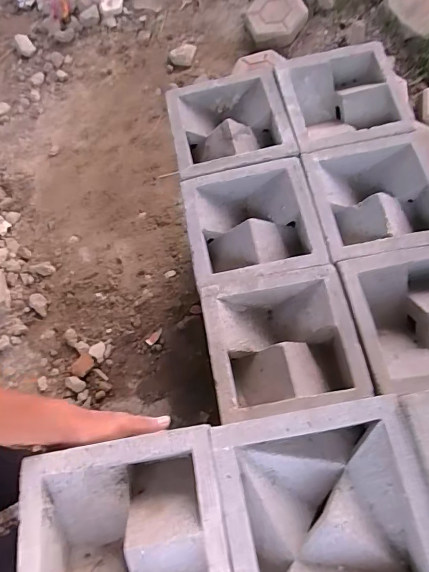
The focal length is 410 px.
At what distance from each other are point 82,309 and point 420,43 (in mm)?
1426

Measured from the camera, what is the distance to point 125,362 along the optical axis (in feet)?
3.57

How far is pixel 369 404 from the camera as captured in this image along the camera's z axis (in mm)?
427

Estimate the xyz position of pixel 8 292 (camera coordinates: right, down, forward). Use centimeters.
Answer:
(-57.5, 1.9, 113.5)

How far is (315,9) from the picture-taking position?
1.50 meters

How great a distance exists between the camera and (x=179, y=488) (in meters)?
0.44

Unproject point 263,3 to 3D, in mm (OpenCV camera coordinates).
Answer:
(184, -1051, 1515)

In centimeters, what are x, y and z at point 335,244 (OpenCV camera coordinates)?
(18.2, -6.3, 61.3)

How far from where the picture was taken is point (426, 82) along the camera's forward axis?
4.533 feet

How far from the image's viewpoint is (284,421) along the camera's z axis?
426 millimetres

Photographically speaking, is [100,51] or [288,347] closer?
[288,347]

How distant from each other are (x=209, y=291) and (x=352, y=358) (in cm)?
21.7

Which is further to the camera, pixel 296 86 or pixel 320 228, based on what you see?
pixel 296 86

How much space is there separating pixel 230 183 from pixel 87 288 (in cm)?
65.3

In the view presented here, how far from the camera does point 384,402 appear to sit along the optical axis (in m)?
0.42

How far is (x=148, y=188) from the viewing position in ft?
4.28

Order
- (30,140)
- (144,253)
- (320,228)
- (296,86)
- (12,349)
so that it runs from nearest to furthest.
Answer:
1. (320,228)
2. (296,86)
3. (12,349)
4. (144,253)
5. (30,140)

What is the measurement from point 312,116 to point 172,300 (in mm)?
606

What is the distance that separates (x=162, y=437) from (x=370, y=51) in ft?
2.46

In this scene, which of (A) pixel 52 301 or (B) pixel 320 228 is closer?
(B) pixel 320 228

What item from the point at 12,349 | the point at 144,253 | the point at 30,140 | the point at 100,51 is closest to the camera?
the point at 12,349

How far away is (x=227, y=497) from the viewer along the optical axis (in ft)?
1.32

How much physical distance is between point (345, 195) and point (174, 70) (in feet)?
3.49
